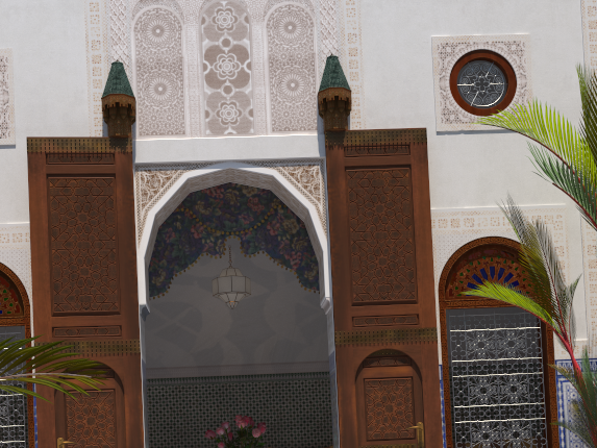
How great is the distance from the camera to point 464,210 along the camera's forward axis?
5.40 metres

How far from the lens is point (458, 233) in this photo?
5.36 m

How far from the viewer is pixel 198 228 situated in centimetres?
555

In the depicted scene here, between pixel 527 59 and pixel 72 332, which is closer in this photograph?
pixel 72 332

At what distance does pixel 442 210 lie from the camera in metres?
5.38

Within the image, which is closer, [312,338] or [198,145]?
[198,145]

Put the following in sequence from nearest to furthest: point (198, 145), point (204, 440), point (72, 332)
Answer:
point (72, 332) → point (198, 145) → point (204, 440)

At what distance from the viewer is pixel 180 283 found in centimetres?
749

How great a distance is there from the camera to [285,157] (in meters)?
5.37

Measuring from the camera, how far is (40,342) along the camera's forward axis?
16.1ft

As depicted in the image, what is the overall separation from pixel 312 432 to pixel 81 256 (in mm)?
2955

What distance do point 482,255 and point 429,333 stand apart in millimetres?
576

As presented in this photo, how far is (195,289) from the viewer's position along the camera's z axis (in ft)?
24.6

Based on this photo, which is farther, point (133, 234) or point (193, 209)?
point (193, 209)

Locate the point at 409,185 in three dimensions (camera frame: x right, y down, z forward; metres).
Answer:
(0.62, -0.20, 5.34)

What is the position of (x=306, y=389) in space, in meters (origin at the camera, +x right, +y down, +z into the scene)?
(0.07, 1.32, 7.35)

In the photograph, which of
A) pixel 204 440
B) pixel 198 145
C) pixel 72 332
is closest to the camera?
pixel 72 332

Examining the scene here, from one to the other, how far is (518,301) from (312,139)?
1543 millimetres

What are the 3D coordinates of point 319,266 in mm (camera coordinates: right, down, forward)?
(123, 248, 5470)

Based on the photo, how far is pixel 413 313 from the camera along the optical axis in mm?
5152

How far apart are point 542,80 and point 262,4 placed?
1.67m

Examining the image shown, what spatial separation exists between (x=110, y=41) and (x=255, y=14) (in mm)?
837

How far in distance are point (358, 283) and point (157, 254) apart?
1.22 m
